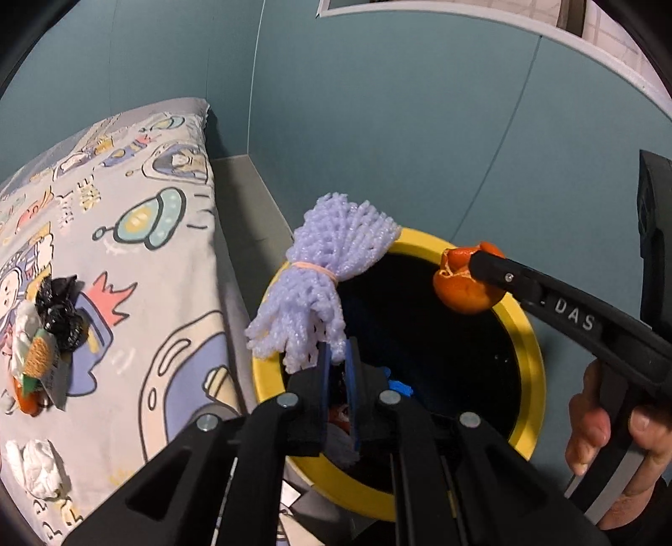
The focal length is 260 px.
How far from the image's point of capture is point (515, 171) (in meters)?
0.253

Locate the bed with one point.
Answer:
(139, 269)

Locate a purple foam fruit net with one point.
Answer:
(324, 277)

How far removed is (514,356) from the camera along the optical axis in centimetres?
22.0

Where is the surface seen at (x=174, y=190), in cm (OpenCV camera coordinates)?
(-28.6, -16.8, 36.8)

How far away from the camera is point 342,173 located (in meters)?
0.618

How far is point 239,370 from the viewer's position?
0.704ft

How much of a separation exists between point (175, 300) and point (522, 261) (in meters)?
0.431

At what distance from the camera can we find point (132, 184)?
0.357 meters

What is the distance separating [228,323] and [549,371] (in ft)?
1.412

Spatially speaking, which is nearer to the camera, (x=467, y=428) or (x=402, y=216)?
(x=467, y=428)

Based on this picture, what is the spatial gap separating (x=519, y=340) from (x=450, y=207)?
24.0cm

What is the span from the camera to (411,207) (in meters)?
0.449

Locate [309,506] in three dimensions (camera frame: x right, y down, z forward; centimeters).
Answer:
(-2.2, 17.8, 15.0)

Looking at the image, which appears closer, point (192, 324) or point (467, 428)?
point (467, 428)

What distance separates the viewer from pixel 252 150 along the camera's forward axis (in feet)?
4.484

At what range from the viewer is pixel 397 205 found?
48.0 cm

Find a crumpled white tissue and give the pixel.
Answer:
[38, 466]

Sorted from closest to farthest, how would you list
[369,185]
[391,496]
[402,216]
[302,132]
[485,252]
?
[391,496] → [485,252] → [402,216] → [369,185] → [302,132]

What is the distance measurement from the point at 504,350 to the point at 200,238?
0.396m
